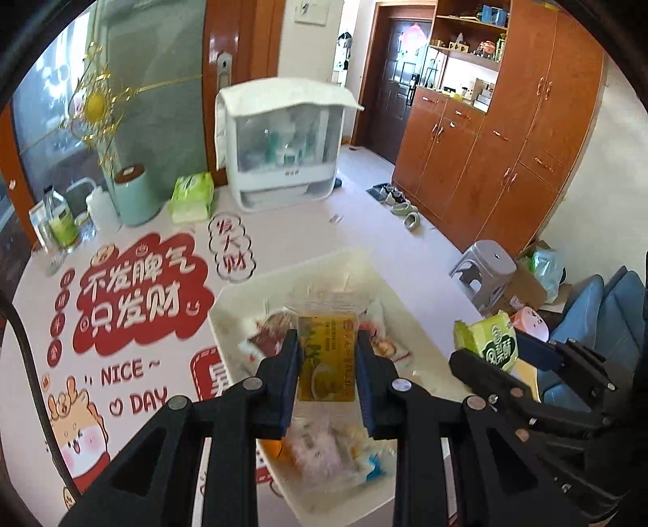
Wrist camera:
[request] how far away is the green wipes pack at x=192, y=199 from the surface at x=514, y=298
Give it in metres. Digits only.
[reply] 1.630
[request] What's the depth of the yellow snack packet at x=327, y=357 in this frame, in metres? Digits only.
[reply] 0.110
[request] Which of these two is further from the camera: the teal canister at x=134, y=194, the surface at x=471, y=373?
[reply] teal canister at x=134, y=194
[request] Does the red-printed cloth at x=134, y=300 fall at a range of less than 0.2 m from the camera? (Y/N)
[reply] N.
[request] Would you say the white cabinet at x=283, y=146 is behind the white bin at x=283, y=276, depth-wise, from the camera's view? (Y/N)
[reply] Y.
[request] Find the depth of the surface at x=516, y=205. Give it in metres. Digits only.
[reply] 1.166
